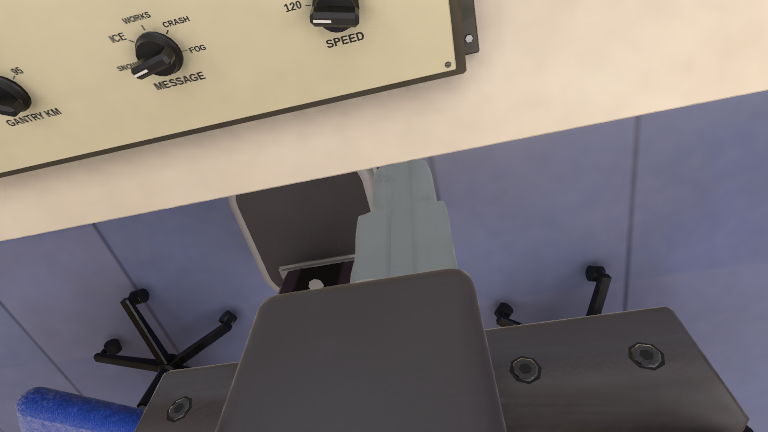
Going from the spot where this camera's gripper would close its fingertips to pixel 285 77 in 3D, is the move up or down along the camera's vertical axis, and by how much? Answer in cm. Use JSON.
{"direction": "up", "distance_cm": 11.9}

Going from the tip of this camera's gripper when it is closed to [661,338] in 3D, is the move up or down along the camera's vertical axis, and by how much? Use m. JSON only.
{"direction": "down", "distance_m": 0.028}

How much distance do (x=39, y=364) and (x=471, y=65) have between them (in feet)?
7.56

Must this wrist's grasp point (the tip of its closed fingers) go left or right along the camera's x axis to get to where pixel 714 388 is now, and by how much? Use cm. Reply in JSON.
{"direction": "right", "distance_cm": 3.6}

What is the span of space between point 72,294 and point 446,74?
5.999ft

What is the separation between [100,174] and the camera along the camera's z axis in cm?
49.6

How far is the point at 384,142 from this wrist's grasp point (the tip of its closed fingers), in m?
0.31

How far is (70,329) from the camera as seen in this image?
1706 millimetres

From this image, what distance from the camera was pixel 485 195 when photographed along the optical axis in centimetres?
131.2

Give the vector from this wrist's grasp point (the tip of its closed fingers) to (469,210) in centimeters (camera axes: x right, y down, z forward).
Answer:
(27.2, -0.9, 118.4)

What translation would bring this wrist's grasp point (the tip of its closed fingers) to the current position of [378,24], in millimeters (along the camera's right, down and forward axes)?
(-14, -152, 186)

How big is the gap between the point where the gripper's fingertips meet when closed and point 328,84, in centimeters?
26.1

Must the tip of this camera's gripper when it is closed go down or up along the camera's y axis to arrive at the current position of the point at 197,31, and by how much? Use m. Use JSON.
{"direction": "up", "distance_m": 0.146}

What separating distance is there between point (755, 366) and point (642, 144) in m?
1.16

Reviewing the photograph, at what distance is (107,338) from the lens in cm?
172.2

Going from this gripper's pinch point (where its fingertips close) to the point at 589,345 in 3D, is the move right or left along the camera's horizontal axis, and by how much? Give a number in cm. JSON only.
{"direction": "right", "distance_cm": 2.4}

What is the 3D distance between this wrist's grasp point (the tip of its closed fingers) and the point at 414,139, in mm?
308

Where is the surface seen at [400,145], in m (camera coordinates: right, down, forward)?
(0.019, -0.079, 0.460)

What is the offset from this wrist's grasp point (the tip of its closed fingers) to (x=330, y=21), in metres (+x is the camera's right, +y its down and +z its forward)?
(-0.050, -0.140, 0.155)

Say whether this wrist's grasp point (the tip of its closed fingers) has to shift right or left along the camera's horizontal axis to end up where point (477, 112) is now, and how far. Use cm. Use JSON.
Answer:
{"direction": "right", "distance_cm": 9.1}
